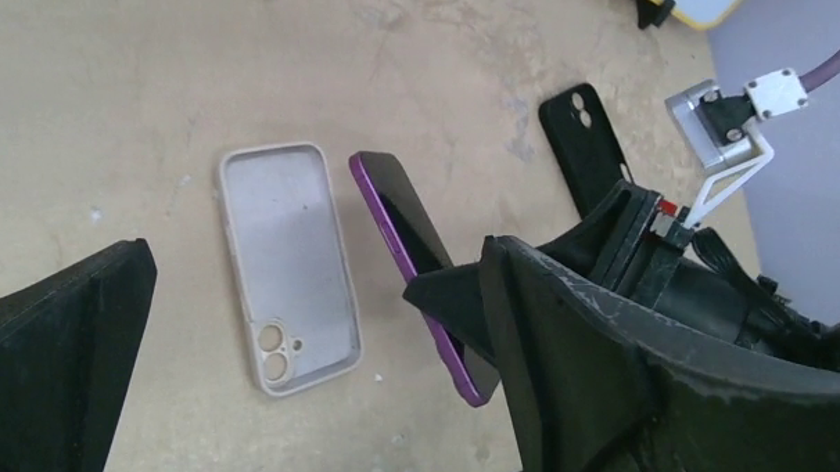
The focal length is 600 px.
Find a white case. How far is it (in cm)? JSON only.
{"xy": [282, 226], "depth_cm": 38.5}
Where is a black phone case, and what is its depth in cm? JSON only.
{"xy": [575, 123], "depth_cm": 54.4}
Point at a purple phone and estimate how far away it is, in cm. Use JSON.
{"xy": [379, 175], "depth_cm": 33.2}
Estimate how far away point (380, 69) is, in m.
0.449
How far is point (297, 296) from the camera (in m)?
0.381
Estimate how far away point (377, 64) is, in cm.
44.8
